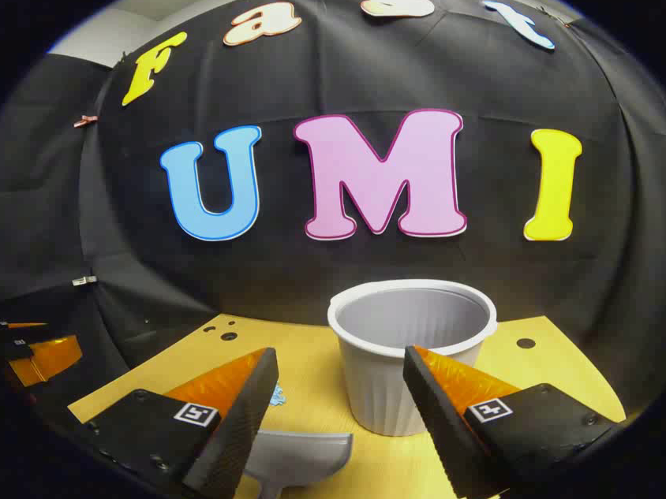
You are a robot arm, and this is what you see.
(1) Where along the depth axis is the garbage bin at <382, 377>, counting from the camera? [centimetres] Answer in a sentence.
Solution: That's 24.2 cm.
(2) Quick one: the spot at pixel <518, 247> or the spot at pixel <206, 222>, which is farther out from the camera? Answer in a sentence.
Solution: I think the spot at pixel <206, 222>.
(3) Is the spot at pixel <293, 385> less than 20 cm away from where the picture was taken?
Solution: no
